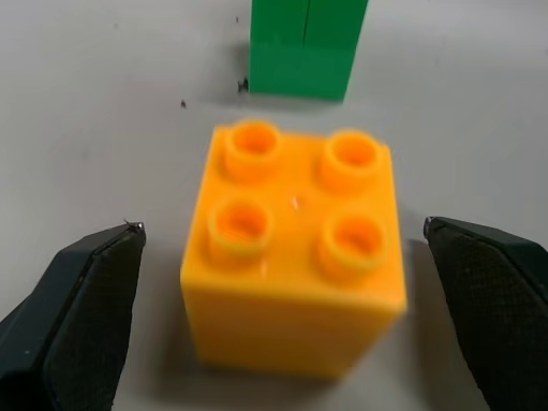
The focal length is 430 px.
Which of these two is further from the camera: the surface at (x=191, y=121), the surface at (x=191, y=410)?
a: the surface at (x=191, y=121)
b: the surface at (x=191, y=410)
a: the surface at (x=191, y=121)
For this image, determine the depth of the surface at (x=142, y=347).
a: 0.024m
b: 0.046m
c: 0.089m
c: 0.089m
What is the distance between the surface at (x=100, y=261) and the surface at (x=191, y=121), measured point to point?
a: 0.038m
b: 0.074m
b: 0.074m
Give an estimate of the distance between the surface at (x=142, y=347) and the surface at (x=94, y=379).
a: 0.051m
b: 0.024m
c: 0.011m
b: 0.024m
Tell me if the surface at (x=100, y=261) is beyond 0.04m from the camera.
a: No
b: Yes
b: Yes
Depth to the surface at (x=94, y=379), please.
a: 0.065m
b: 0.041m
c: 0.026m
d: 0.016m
a: 0.065m
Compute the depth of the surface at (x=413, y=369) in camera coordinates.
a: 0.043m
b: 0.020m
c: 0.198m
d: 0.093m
d: 0.093m
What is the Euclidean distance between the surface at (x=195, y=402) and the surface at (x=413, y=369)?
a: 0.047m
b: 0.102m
a: 0.047m
